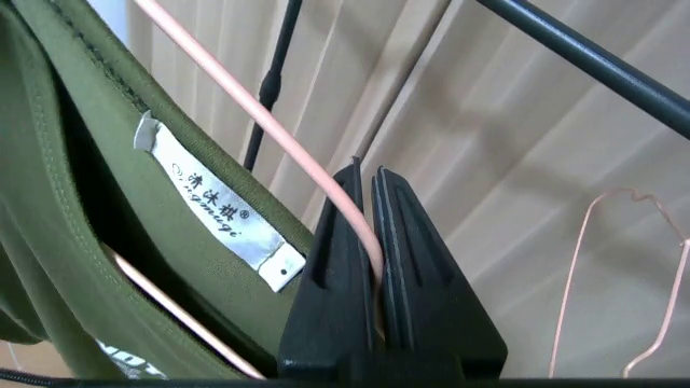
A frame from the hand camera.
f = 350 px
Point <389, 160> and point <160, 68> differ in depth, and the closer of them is point <389, 160>.
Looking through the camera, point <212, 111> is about 1.198 m away.
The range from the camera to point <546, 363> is 0.833 m.
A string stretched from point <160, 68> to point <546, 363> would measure 1.501 m.
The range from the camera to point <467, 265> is 0.844 m.
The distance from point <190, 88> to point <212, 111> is 0.108 m.
